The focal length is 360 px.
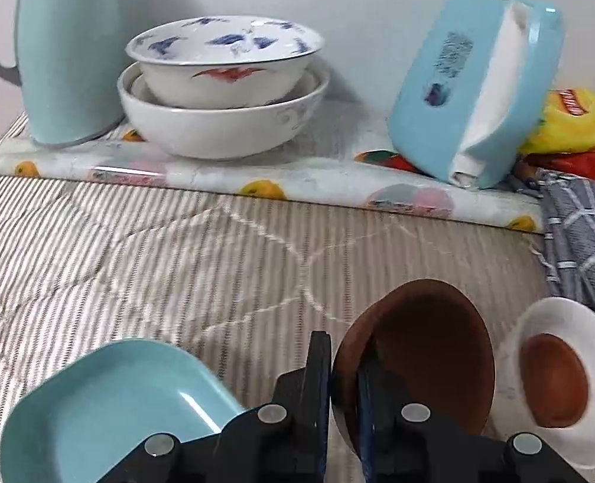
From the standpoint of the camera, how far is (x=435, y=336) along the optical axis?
0.413 feet

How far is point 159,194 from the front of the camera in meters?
0.297

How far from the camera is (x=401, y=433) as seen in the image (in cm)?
7.1

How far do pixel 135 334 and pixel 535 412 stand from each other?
10.57 inches

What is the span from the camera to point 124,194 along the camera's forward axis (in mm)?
293

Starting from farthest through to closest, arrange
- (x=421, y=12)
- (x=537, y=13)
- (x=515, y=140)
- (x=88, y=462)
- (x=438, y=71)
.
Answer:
(x=421, y=12) → (x=438, y=71) → (x=515, y=140) → (x=537, y=13) → (x=88, y=462)

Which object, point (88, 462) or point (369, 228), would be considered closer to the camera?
point (88, 462)

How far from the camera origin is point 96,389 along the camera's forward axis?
16.9cm

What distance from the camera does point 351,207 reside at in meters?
0.309

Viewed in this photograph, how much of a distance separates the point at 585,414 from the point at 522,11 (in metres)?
0.305

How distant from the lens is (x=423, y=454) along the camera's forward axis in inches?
2.49

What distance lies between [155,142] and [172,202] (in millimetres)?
54

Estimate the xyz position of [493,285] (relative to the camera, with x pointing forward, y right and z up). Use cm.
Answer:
(27.4, 16.5, -3.7)

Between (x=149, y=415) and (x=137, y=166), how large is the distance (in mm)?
204

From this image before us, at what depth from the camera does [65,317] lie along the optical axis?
0.716 ft

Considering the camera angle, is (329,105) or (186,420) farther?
(329,105)

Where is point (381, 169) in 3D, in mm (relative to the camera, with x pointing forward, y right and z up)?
(320, 75, 66)
